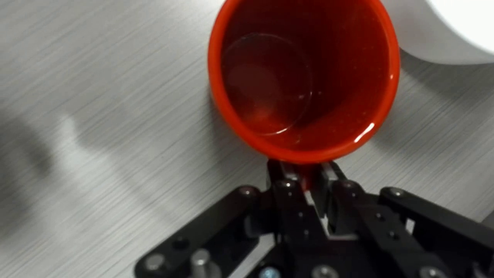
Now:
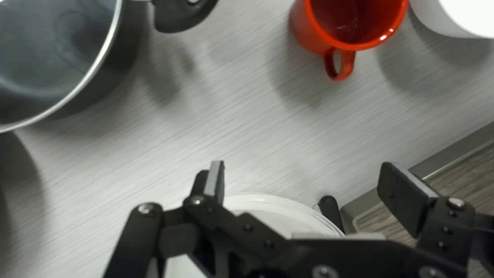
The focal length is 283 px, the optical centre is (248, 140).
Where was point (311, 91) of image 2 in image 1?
[258, 172]
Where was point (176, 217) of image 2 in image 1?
on the gripper
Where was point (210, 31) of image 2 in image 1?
[75, 104]
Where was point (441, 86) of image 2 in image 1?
[448, 134]
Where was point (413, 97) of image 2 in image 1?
[413, 156]
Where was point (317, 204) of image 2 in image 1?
out of view
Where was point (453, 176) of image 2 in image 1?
out of view
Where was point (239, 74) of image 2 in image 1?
[135, 164]
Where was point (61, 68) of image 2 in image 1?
out of view
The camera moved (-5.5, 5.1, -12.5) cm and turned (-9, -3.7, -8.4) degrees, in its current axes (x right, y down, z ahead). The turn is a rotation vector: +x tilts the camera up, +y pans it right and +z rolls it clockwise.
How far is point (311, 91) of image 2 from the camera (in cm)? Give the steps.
Same point in image 1: (258, 172)
Lens distortion: small
Without the rotation = (258, 172) rotated by (9, 3.7, 8.4) degrees = (275, 130)
Disparity in y = 130 − 91 = 39 px
Pixels from centre = 130 − 140 = -10 px
Depth = (focal length × move down − pixels from centre × move ahead) / disparity = (283 × 5.1 − (-10) × (-12.5)) / 39 = (1443.3 − 125) / 39 = 1318.3 / 39 = 33.8 cm
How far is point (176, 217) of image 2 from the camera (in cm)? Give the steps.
Same point in image 1: it moves with the camera, so can't triangulate
Depth ≈ 11.1 cm
